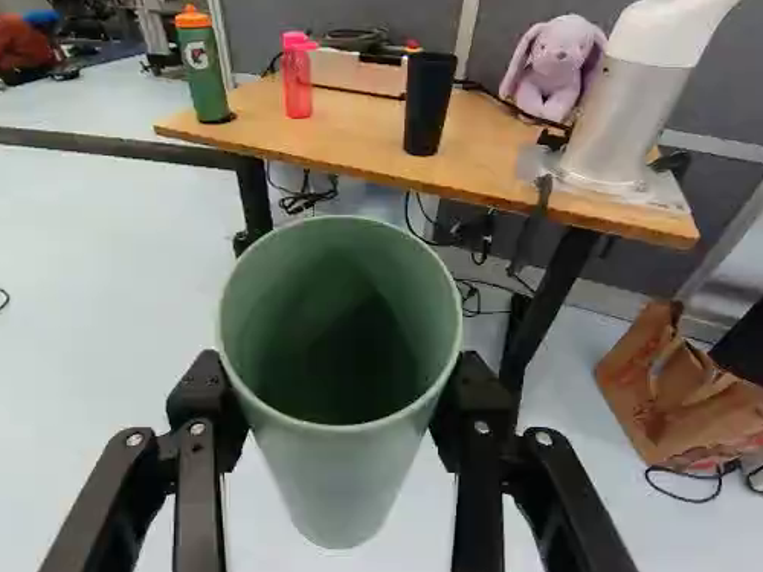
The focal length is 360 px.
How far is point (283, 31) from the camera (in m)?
1.153
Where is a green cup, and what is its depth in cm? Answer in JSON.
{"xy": [344, 322], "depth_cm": 17.6}
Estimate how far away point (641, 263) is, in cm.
112.4
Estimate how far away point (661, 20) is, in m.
0.418
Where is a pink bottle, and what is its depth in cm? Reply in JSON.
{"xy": [295, 43], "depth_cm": 72.8}
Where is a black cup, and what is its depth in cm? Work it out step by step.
Position in the image: (431, 69)
Opposite edges: (407, 102), (448, 105)
Apparent span = √((448 − 407)² + (105 − 102)²) = 41 px
Real span ≈ 7.0 cm
Depth = focal length × real span / apparent span = 360 × 7.0 / 41 = 61.5 cm
